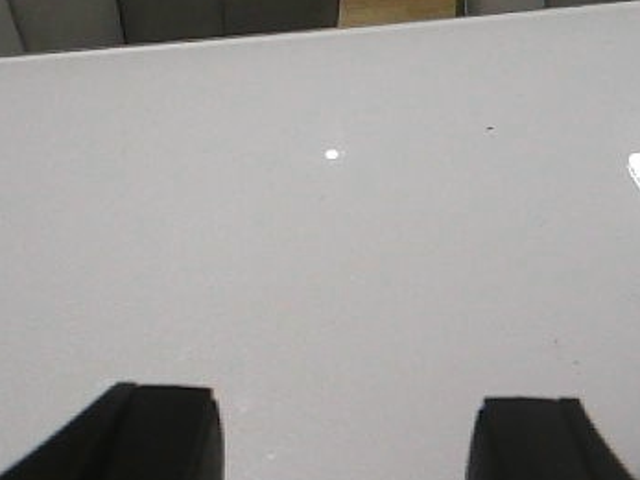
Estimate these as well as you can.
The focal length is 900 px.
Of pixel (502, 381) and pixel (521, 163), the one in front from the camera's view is pixel (502, 381).
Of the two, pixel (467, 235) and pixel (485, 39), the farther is pixel (485, 39).
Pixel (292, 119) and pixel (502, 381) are 31.1 cm apart.
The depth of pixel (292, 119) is 75.9 cm.
